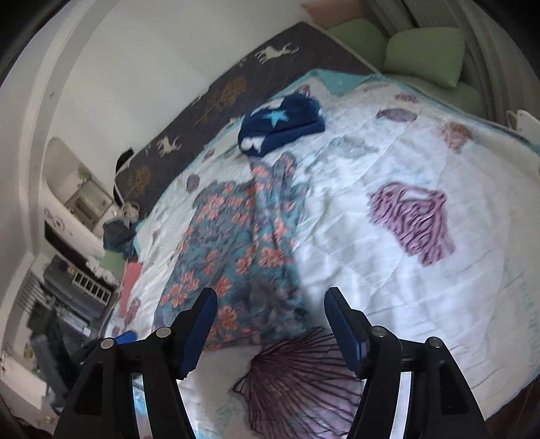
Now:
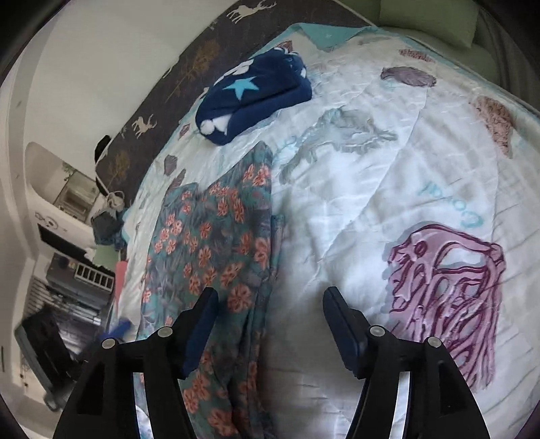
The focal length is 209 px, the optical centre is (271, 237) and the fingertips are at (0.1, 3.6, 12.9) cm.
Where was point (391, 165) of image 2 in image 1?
[373, 163]
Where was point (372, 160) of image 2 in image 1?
[361, 161]
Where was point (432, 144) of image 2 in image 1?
[400, 152]
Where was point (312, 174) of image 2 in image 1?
[325, 167]
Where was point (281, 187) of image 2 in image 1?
[305, 176]
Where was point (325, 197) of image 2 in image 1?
[334, 176]
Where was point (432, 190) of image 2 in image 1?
[397, 171]
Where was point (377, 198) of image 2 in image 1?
[364, 176]
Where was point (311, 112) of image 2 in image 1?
[324, 138]
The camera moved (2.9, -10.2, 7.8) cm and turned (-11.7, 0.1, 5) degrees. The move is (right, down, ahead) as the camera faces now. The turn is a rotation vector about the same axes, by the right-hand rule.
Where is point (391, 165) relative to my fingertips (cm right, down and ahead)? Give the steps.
Match in image 1: (373, 163)
Lens distortion: too large to triangulate
Depth ≈ 14.2 cm
Right of the camera ≈ 9.8 cm
Down from the camera ≈ -5.9 cm
From the fingertips = (right, down, depth) - fingertips = (9.8, -5.9, 14.2) - (0.1, 3.6, 12.9) = (9.7, -9.5, 1.3) cm
Would closing now pinch that exact spot? no
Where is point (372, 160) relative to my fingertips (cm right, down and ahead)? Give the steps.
Match in image 1: (361, 161)
Lens distortion: too large to triangulate
Depth ≈ 15.2 cm
Right of the camera ≈ 8.5 cm
Down from the camera ≈ -6.5 cm
From the fingertips = (right, down, depth) - fingertips = (8.5, -6.5, 15.2) - (0.1, 3.6, 12.9) = (8.4, -10.1, 2.3) cm
Would closing now pinch that exact spot? no
